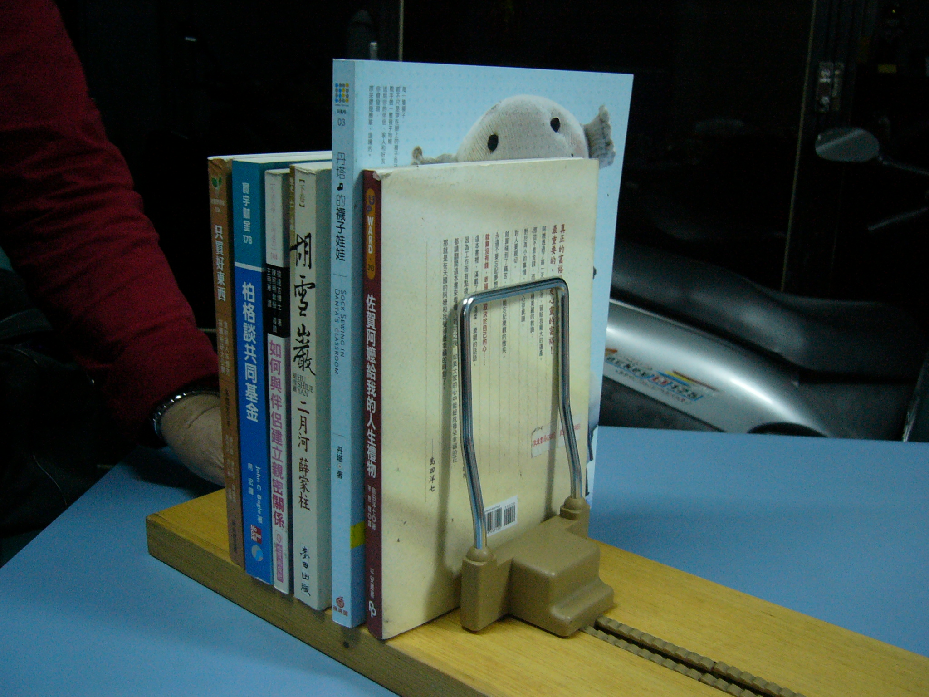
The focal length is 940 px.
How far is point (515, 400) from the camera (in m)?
0.451
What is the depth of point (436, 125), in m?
0.465
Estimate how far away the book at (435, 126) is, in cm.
47.2
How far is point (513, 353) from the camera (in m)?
0.451
